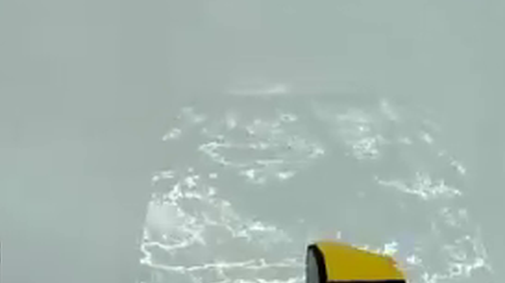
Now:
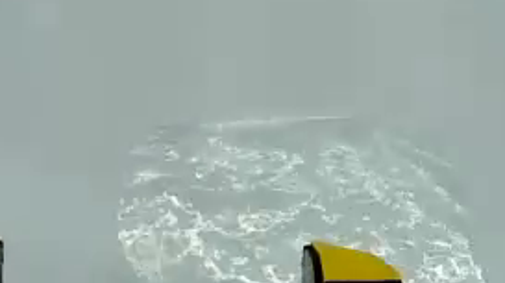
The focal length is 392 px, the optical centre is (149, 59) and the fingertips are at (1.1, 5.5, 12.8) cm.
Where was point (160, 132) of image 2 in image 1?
[181, 118]
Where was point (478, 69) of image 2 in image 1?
[480, 60]
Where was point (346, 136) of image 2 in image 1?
[360, 124]
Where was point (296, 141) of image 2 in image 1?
[314, 127]
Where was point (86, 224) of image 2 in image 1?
[105, 213]
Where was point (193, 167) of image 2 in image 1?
[217, 151]
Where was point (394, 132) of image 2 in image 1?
[406, 119]
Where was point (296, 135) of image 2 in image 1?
[314, 122]
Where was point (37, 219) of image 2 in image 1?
[56, 209]
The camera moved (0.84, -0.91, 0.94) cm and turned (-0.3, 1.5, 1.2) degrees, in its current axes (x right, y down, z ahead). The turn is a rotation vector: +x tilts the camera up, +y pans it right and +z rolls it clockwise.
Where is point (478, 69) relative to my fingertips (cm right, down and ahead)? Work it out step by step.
Match in image 1: (480, 60)
Lens distortion: too large to triangulate
Depth ≈ 19.8 cm
Right of the camera ≈ 22.5 cm
Down from the camera ≈ 0.7 cm
From the fingertips = (right, down, depth) − fingertips = (22.5, 0.7, 19.8) − (1.1, 5.5, 12.8) = (21.4, -4.8, 7.0) cm
Between the fingers? no
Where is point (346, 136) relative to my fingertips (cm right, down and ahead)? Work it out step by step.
Match in image 1: (360, 124)
Lens distortion: too large to triangulate
Depth ≈ 18.9 cm
Right of the camera ≈ 10.6 cm
Down from the camera ≈ 4.2 cm
From the fingertips = (right, down, depth) − fingertips = (10.6, 4.2, 18.9) − (1.1, 5.5, 12.8) = (9.5, -1.3, 6.1) cm
Between the fingers? no
